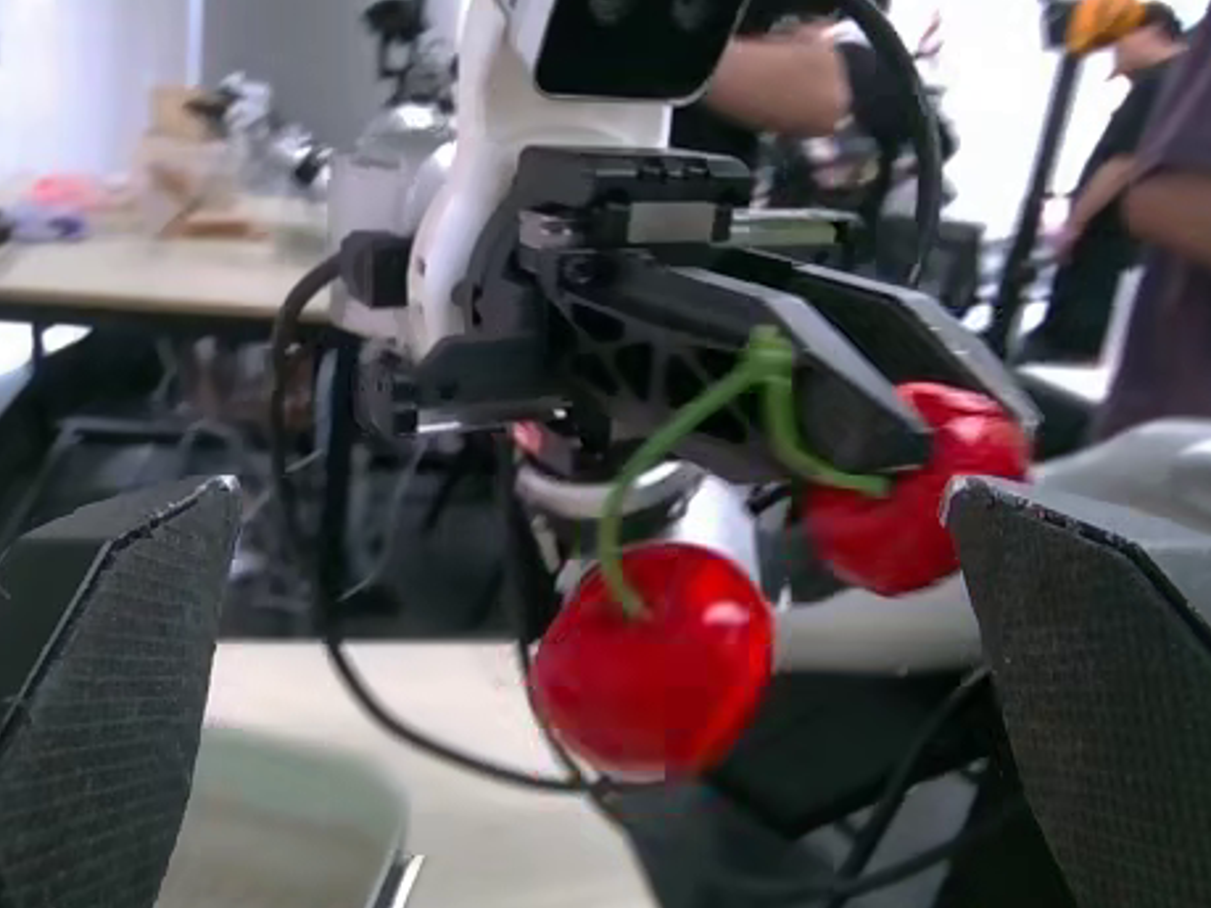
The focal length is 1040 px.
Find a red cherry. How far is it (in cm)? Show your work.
Position in the image: (650, 695)
Opposite edges: (590, 762), (726, 557)
Apparent size = √((726 - 590)² + (762 - 557)²) = 246 px
True size ≈ 3.6 cm
Depth = focal length × true size / apparent size = 1040 × 3.6 / 246 = 15.2 cm
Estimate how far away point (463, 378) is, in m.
0.184
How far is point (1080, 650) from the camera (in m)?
0.080
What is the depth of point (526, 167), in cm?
20.2
